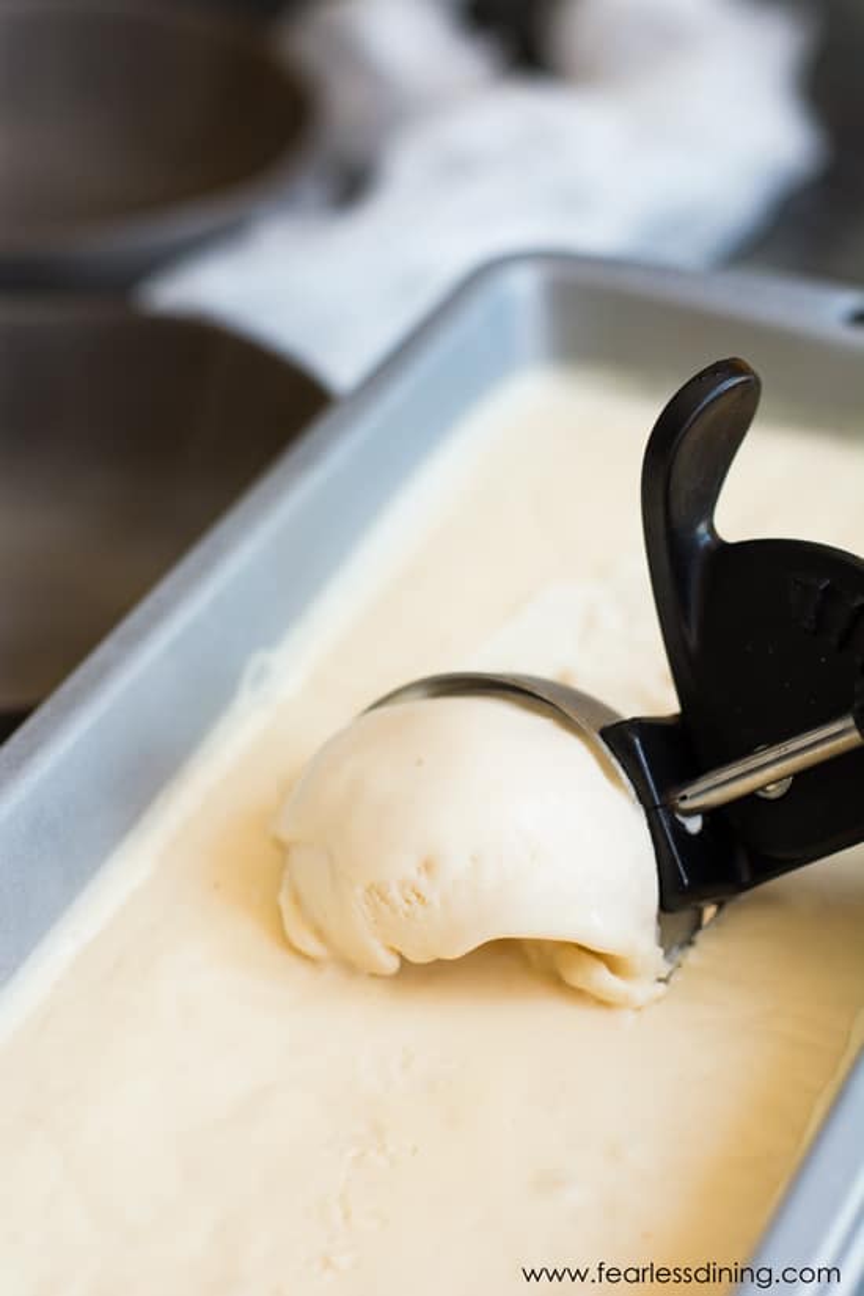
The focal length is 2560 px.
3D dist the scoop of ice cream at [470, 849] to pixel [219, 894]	50 millimeters
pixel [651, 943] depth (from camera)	389 millimeters
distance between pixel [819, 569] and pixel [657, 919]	59 millimeters
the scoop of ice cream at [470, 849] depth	387 millimeters
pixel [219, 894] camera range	414 millimeters
